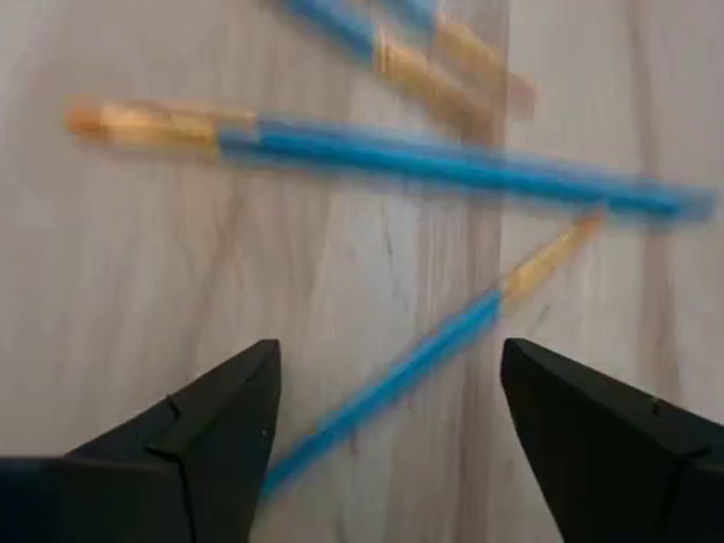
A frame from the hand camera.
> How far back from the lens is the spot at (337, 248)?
Approx. 5.0 in.
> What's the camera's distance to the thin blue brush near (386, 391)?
Approx. 4.5 in.
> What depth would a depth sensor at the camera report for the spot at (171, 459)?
Approx. 2.2 in.
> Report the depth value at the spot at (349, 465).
Approx. 4.2 in.
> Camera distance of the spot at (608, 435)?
Approx. 2.8 in.
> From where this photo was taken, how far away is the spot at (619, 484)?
Approx. 2.7 in.
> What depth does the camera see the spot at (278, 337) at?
Approx. 4.6 in.
